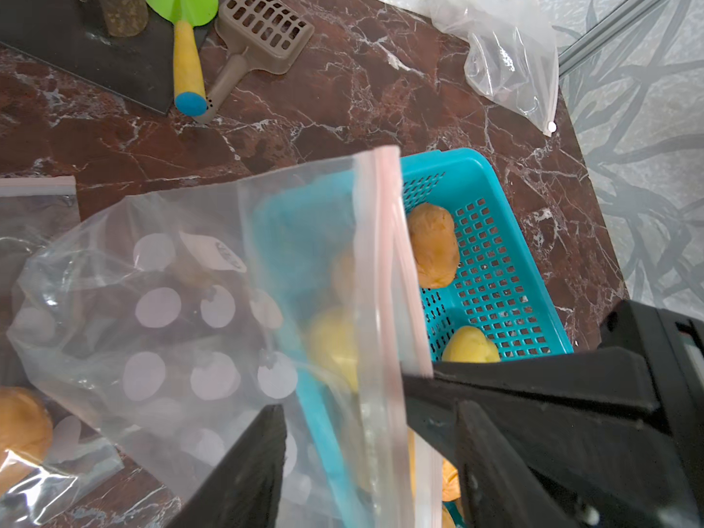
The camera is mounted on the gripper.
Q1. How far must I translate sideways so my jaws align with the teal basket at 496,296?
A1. 0.142 m to the right

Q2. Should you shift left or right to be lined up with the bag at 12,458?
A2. left

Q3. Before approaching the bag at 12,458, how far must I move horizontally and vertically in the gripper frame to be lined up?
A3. 0.197 m to the left, 0.095 m down

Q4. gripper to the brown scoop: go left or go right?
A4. left

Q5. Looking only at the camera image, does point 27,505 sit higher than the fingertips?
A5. no

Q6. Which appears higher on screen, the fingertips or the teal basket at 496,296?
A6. the teal basket at 496,296

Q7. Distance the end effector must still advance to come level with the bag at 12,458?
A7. about 0.045 m

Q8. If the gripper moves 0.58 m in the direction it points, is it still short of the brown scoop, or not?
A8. no

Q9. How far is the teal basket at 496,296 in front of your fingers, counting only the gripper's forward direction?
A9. about 0.234 m

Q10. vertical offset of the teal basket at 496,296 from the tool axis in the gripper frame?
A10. 0.133 m down

